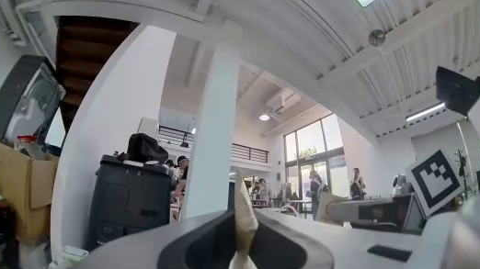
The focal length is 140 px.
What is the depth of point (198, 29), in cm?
109.9
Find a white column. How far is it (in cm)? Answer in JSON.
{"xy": [208, 179], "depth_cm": 68.2}
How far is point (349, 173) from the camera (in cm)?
433.1
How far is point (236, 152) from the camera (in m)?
7.01
